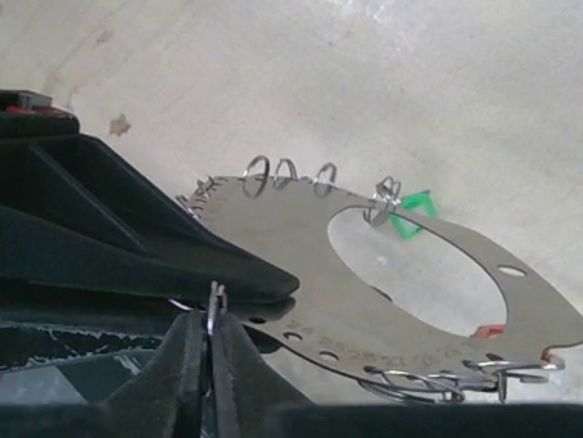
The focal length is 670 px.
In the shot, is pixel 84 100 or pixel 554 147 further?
pixel 84 100

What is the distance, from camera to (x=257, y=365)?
102 millimetres

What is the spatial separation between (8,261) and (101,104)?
0.318m

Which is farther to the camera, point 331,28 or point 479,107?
point 331,28

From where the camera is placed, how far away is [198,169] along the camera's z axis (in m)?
0.415

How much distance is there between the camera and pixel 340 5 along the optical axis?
0.373 m

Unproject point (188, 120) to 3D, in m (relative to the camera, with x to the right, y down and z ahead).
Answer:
(-0.065, -0.062, 0.414)

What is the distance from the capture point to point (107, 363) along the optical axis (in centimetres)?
43.8

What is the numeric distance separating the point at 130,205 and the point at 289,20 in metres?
0.233

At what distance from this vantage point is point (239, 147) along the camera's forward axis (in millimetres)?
403

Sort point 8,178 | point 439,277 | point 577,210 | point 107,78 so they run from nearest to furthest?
1. point 8,178
2. point 577,210
3. point 439,277
4. point 107,78

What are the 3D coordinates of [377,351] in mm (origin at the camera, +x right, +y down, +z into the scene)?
(21, 33, 173)

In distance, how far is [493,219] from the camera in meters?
0.356

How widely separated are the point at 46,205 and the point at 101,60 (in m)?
0.292

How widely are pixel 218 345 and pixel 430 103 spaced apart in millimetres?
275

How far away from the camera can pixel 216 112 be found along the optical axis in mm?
407

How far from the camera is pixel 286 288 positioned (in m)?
0.171

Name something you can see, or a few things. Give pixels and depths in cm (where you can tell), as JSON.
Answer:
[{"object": "keyring", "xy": [214, 299]}, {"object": "green tag", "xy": [413, 210], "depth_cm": 36.7}, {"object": "red tag", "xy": [482, 330]}]
